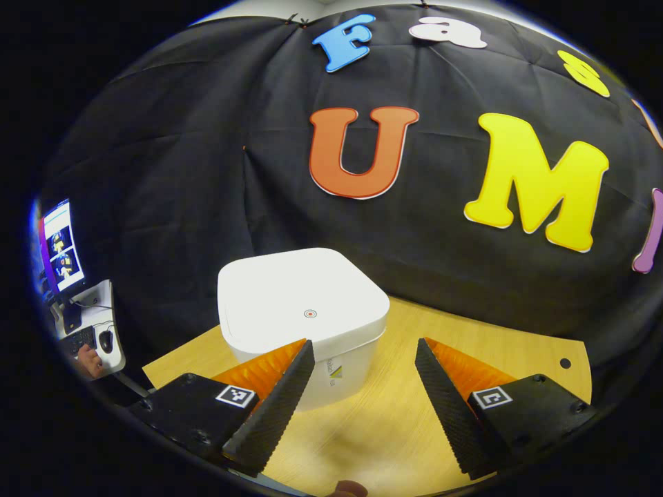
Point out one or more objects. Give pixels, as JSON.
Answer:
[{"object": "monitor", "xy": [59, 245]}]

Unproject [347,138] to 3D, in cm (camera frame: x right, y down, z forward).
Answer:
(2.8, -32.3, 50.6)

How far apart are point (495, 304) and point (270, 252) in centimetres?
75.7

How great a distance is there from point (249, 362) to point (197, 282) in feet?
2.78

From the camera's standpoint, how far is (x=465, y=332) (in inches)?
18.88

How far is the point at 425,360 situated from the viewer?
0.368ft

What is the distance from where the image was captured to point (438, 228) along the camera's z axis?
1.479 ft

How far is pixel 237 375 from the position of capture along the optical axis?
9.0 centimetres

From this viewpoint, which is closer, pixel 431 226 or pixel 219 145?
pixel 431 226

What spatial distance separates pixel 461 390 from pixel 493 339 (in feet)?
1.84

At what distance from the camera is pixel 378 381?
38.0cm

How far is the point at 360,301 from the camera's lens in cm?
24.7

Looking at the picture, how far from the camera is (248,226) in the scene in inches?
31.47

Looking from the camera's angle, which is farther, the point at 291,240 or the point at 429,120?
the point at 291,240

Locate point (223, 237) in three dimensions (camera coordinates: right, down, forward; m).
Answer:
(-0.429, -0.049, 0.798)

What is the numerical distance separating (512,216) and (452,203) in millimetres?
138

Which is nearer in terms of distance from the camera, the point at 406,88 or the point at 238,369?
the point at 238,369

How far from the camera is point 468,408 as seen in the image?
51mm
